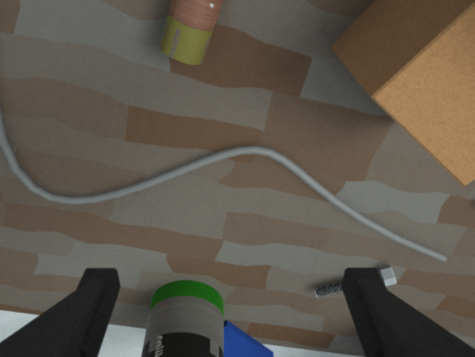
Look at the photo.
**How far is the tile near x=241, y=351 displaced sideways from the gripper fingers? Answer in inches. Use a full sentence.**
The horizontal offset in the image from the tool tip to the tile near x=241, y=351 is 0.5in right.

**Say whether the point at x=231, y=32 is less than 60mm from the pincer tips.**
No

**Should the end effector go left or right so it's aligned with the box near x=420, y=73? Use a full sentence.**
With the gripper as reference, the box near x=420, y=73 sits to the right.

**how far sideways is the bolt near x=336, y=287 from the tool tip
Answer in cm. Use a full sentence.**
The TCP must translate sideways to align with the bolt near x=336, y=287, by 8.0cm right.

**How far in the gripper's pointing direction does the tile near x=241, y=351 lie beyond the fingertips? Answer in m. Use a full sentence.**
The gripper's remaining advance to be level with the tile near x=241, y=351 is 0.134m.

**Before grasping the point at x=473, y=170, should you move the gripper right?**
Yes

